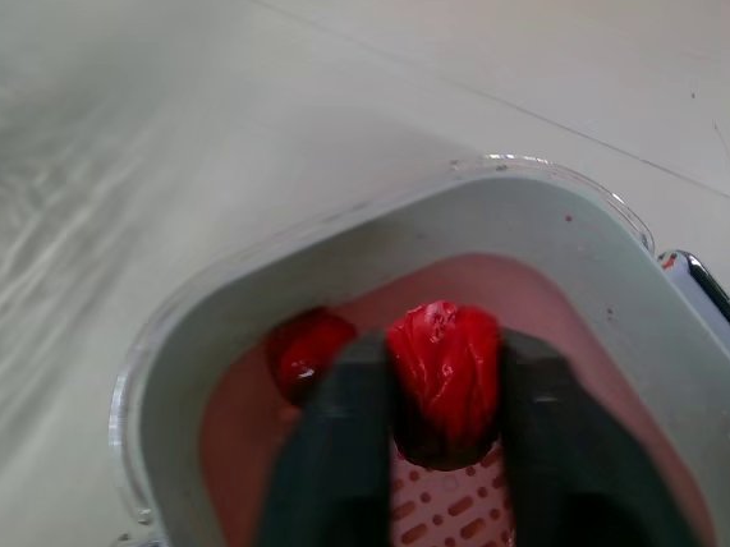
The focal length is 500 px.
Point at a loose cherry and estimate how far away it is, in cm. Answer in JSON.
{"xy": [444, 381], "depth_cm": 7.8}
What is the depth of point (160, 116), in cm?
23.4
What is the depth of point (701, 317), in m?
0.132
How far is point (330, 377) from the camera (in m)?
0.076
